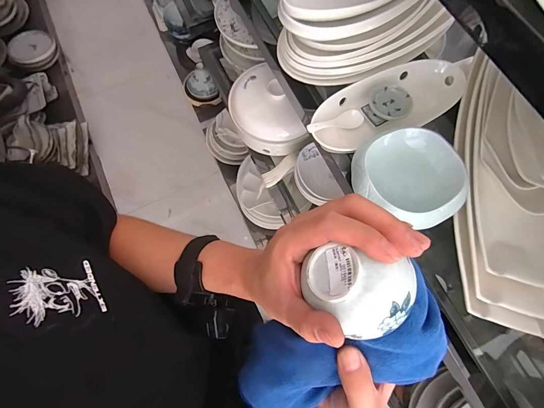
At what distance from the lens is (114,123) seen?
1846mm

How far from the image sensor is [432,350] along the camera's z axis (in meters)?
0.23

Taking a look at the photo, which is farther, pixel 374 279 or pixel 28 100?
pixel 28 100

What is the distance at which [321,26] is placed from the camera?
0.54m

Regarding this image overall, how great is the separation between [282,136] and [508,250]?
1.993 ft

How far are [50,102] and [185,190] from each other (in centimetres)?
98.9

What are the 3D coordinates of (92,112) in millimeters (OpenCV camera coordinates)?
(-1075, -546, 1852)

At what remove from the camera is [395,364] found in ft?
0.75

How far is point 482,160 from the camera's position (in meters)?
0.57

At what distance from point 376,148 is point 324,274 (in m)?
0.41

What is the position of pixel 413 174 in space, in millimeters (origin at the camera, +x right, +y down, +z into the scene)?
(246, -51, 538)

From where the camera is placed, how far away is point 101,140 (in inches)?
73.00

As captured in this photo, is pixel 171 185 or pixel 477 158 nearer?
pixel 477 158

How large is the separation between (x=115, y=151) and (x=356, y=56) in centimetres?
164.7

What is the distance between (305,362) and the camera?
25.8cm

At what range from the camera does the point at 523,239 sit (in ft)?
1.76

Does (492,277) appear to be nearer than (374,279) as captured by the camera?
No

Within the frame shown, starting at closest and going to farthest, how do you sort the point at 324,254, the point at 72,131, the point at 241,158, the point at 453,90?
1. the point at 324,254
2. the point at 453,90
3. the point at 241,158
4. the point at 72,131

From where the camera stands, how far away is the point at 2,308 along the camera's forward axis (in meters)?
0.18

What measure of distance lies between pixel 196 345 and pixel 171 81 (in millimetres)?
1885

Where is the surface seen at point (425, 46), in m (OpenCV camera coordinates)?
(0.314, -0.323, 0.632)

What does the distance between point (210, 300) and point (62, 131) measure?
1.67 metres

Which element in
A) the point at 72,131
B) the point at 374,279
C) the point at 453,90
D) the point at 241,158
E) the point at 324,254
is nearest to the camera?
the point at 374,279
